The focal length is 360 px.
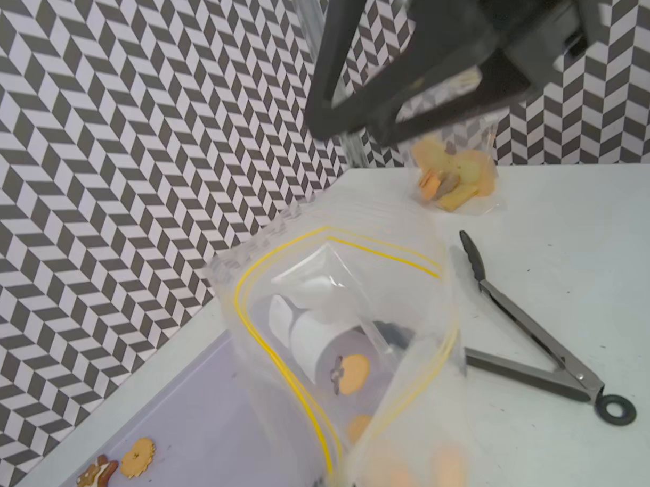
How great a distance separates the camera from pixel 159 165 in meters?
0.57

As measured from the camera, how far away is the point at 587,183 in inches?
18.36

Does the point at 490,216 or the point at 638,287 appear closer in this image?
the point at 638,287

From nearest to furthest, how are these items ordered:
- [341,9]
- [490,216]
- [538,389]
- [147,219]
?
[341,9] < [538,389] < [490,216] < [147,219]

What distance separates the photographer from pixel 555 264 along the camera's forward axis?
38.4cm

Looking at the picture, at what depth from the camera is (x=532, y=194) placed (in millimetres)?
490

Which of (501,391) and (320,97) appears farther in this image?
(501,391)

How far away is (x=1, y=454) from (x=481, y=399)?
61.9 centimetres

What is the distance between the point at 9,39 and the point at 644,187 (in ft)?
2.45

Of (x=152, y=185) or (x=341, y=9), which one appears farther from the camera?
(x=152, y=185)

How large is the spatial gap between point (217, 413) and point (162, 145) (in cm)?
39.3

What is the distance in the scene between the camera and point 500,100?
165 millimetres

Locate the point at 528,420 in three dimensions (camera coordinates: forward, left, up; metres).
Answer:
(0.273, -0.159, -0.131)

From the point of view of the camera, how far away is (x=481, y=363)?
1.048 ft

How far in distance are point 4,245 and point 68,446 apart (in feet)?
0.85

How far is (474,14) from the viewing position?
118 millimetres

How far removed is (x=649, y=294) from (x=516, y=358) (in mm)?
130

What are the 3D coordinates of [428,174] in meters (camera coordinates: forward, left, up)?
(0.575, -0.160, 0.096)

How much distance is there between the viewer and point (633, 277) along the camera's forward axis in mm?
341

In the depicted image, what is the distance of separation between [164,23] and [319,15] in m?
0.30

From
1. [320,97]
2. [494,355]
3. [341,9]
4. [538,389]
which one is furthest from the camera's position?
[494,355]

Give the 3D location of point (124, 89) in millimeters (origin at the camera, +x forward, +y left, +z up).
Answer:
(524, 285, 201)

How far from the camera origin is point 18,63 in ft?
1.44
